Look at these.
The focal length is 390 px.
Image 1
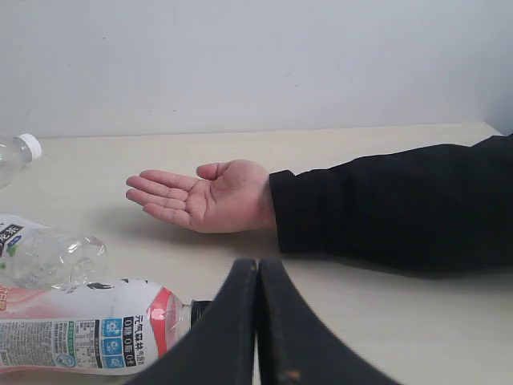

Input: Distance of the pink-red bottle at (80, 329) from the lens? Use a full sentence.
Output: The pink-red bottle at (80, 329) appears at a camera distance of 9.8 in.
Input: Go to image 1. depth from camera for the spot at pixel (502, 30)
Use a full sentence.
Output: Looking through the camera, the spot at pixel (502, 30) is about 24.5 in away.
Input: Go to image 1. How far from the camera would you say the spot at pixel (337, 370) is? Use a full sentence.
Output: Along the camera's viewing axis, the spot at pixel (337, 370) is 2.5 in out.
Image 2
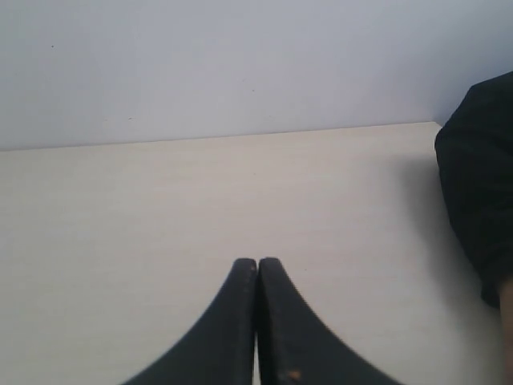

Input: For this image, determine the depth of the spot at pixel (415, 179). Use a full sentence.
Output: From where the picture was taken, the spot at pixel (415, 179) is about 22.4 in away.
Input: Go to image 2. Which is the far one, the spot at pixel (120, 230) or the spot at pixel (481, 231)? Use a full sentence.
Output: For the spot at pixel (120, 230) versus the spot at pixel (481, 231), the deeper object is the spot at pixel (120, 230).
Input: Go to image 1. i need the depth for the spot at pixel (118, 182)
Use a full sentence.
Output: Looking through the camera, the spot at pixel (118, 182) is about 22.0 in away.
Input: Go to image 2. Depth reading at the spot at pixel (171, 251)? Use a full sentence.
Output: The spot at pixel (171, 251) lies at roughly 17.3 in from the camera.
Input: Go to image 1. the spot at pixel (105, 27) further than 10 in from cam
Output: Yep.
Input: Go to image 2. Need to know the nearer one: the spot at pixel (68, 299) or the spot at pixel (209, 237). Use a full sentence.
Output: Of the spot at pixel (68, 299) and the spot at pixel (209, 237), the lower depth value goes to the spot at pixel (68, 299).
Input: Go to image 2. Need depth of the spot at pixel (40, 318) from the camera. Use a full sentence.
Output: Relative to the camera, the spot at pixel (40, 318) sits at a depth of 14.2 in.
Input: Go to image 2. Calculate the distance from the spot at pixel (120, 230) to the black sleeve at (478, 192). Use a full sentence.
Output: Between the spot at pixel (120, 230) and the black sleeve at (478, 192), the distance is 15.4 in.
